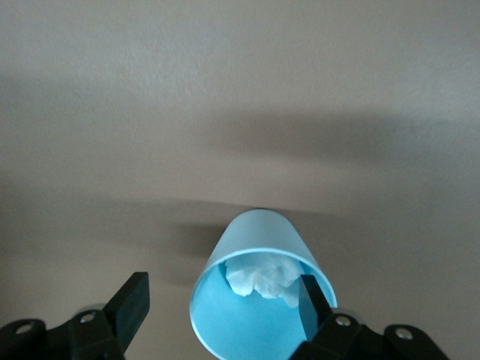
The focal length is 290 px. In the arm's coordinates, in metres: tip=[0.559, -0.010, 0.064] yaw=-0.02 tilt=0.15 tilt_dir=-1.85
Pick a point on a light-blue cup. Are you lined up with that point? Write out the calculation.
Light-blue cup: pixel (252, 326)
Going straight down, the gripper lands at: (229, 261)
Offset right in the image: about 0.016 m
Offset up in the image: about -0.036 m
Image right, in the arm's axes = (cos(yaw), sin(yaw)) = (cos(-0.02), sin(-0.02)) = (1.000, -0.020)
Image up, in the arm's axes = (-sin(yaw), cos(yaw)) = (0.020, 1.000)
Move = offset right * image right + offset up * image up = 0.016 * (1.000, -0.020) + (-0.036) * (0.020, 1.000) = (0.015, -0.036) m
New position = tip + move = (0.559, -0.010) + (0.015, -0.036) = (0.574, -0.046) m
Length of the move = sqrt(0.015^2 + (-0.036)^2) = 0.039 m
Lined up (within 0.02 m)? 0.039 >= 0.02, so no
